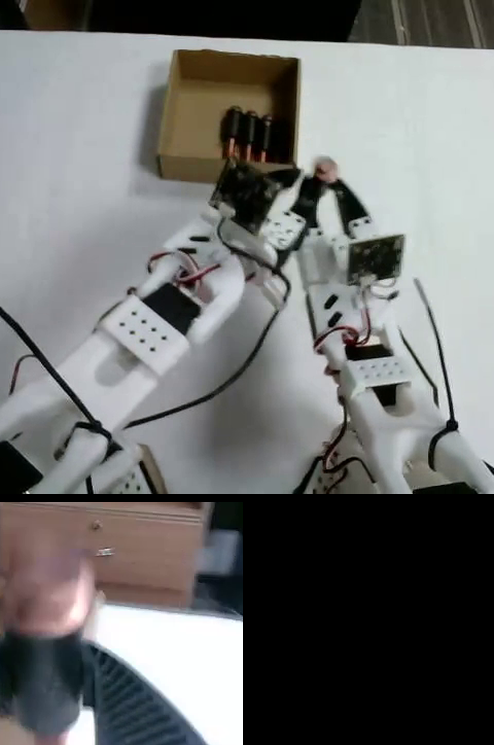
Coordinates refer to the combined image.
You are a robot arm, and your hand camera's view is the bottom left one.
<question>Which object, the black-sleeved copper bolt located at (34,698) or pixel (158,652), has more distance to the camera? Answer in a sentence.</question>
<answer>Pixel (158,652) is deeper.</answer>
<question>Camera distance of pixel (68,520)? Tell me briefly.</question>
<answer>Maybe 1193mm.</answer>
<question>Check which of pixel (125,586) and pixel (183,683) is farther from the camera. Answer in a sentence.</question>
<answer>My answer is pixel (125,586).</answer>
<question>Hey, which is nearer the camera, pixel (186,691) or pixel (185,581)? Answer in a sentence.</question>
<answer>Pixel (186,691) is the nearer one.</answer>
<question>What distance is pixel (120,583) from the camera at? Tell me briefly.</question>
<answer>Estimated at 1266mm.</answer>
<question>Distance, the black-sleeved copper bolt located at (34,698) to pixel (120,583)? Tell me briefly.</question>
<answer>approx 1148mm</answer>
